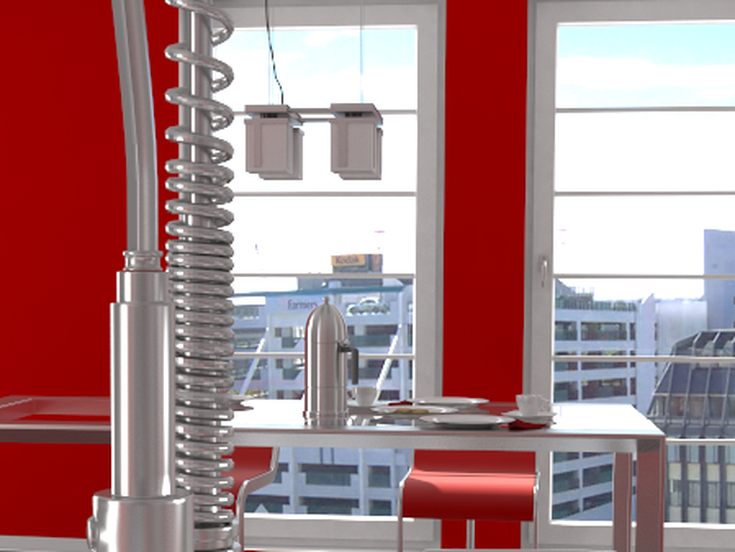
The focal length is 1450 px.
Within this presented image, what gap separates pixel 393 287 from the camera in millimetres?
5569

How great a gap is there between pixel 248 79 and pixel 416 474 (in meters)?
1.93

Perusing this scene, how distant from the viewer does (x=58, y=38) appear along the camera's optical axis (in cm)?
556

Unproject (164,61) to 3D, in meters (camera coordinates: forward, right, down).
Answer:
(5.53, -0.77, -0.81)

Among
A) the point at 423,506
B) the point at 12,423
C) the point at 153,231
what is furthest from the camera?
the point at 423,506

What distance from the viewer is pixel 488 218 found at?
5.42m

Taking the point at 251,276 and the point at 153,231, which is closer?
the point at 153,231

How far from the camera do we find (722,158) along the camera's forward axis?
17.9ft

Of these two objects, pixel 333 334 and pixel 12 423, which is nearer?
pixel 12 423

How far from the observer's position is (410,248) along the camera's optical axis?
556cm

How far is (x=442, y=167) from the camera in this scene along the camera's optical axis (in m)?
5.56

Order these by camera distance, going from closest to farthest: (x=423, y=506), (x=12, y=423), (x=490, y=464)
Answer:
(x=12, y=423), (x=423, y=506), (x=490, y=464)

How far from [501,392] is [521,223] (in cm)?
63

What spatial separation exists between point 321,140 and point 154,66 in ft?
2.26

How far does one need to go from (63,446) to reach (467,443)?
279 centimetres

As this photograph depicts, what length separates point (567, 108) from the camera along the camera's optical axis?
551cm

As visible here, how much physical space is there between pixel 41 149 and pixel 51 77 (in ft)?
0.90

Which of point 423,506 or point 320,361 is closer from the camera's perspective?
point 320,361

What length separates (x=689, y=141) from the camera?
5478 mm

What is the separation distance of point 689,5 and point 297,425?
9.62 ft

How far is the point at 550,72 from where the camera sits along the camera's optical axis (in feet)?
18.1

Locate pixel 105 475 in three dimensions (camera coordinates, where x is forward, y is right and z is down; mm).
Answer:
(5536, -1011, 770)

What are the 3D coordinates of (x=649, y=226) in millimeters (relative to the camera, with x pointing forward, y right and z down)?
(5487, 1052, -180)
